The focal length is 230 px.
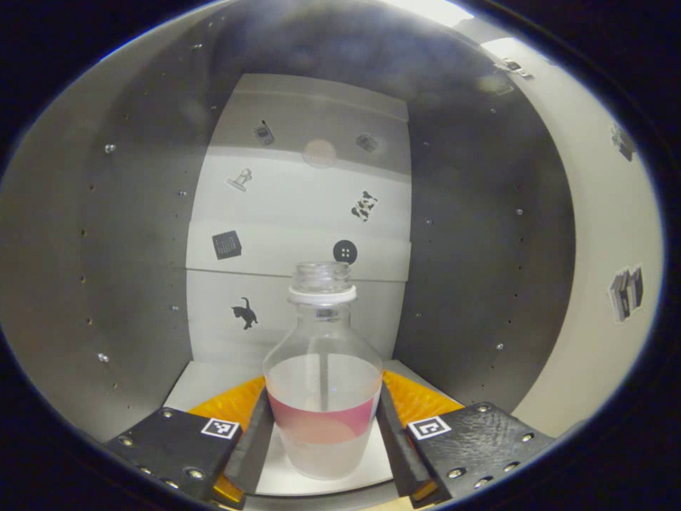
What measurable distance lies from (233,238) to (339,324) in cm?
28.1

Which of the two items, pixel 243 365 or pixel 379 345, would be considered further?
pixel 379 345

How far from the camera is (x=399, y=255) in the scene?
1.351ft

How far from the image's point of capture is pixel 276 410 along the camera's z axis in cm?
8.9

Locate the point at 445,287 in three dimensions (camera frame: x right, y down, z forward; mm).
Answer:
(155, 52, 306)

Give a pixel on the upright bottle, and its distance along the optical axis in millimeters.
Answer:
(323, 397), 83 millimeters

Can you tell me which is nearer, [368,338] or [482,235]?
[482,235]

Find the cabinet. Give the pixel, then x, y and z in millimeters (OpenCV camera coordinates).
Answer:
(141, 234), at (-193, -25, 156)

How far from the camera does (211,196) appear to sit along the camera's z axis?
307 mm

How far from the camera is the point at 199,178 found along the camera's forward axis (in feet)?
0.972

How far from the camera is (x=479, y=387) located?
0.642 ft

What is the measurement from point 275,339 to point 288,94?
1.757 feet

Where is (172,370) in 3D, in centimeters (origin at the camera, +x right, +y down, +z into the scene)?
(-22.4, 17.7, 20.5)

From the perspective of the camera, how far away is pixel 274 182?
1.126 feet

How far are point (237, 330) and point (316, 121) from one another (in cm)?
45.4

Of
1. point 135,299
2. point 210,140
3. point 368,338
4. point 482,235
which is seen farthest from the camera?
point 368,338

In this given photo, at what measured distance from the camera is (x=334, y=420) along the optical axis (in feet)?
0.268

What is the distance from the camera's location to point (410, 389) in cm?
10.2

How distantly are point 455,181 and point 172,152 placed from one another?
385 millimetres
